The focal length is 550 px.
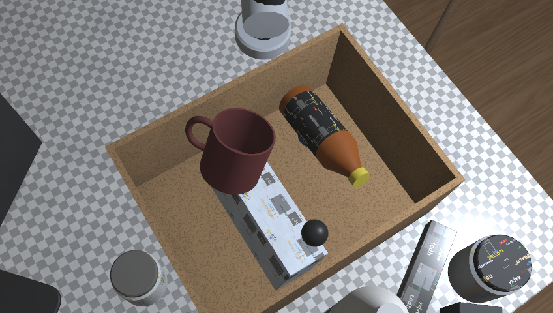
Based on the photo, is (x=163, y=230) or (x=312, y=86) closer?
(x=163, y=230)

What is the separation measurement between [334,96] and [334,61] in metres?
0.087

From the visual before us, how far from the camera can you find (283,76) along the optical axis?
874 mm

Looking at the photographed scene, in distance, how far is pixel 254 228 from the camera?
824mm

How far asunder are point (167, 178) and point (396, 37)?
50.5 centimetres

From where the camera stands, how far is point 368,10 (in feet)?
3.519

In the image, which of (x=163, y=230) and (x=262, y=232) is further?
(x=163, y=230)

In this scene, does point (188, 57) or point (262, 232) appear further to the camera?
point (188, 57)

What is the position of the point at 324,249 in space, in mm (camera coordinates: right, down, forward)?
(71, 138, 821)

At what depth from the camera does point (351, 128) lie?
0.973 m

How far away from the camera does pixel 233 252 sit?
34.69 inches

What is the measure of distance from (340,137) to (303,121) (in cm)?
6.7

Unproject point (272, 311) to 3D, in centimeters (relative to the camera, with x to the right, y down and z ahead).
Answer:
(-0.5, 22.2, 79.3)

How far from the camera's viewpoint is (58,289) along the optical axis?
84.8cm

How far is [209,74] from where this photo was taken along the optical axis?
1.001 metres

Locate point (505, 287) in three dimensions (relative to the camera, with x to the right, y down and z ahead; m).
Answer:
(0.319, 0.182, 0.771)

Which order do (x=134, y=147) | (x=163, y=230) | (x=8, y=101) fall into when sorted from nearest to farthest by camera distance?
(x=134, y=147), (x=163, y=230), (x=8, y=101)

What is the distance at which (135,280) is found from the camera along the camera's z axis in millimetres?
763

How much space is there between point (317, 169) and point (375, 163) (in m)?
0.101

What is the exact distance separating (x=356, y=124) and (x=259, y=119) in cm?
23.9

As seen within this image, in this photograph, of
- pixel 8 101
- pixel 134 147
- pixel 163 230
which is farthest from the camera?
pixel 8 101

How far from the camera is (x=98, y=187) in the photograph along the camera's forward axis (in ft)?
2.988

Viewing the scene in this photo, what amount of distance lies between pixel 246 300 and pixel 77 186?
0.334 meters
